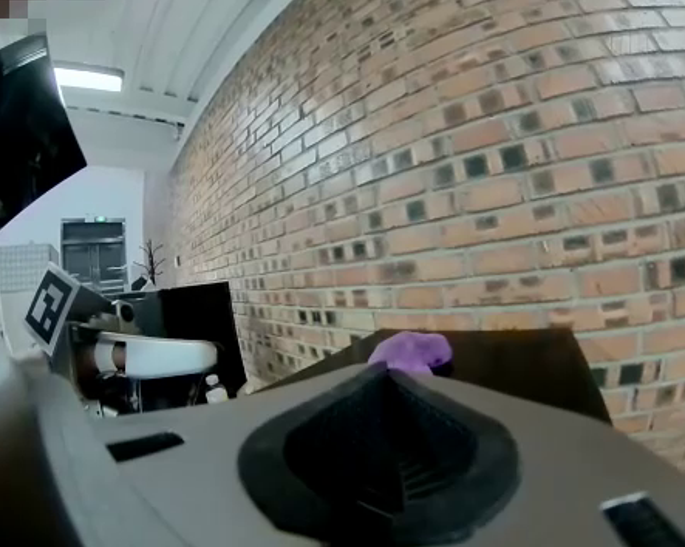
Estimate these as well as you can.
How far away from the viewer does the cloth near (412, 349) sit?
A: 0.27 m B: 0.38 m
A
What is the distance between the spot at (356, 132) and the cloth near (412, 349), measured point to point?
A: 2.09 m B: 4.12 m C: 1.06 m D: 0.54 m
D
I want the one farther from the camera, the spot at (370, 254) or the spot at (206, 227).
A: the spot at (206, 227) B: the spot at (370, 254)
A
Say the depth of the spot at (524, 53).
A: 0.12 m B: 0.24 m C: 0.17 m
B
How much is the distance from the spot at (370, 254) to the spot at (313, 121)?
A: 0.47 m B: 0.23 m
A
Estimate the camera's range to the spot at (356, 132).
A: 0.18 m B: 0.54 m C: 0.31 m D: 0.10 m
B
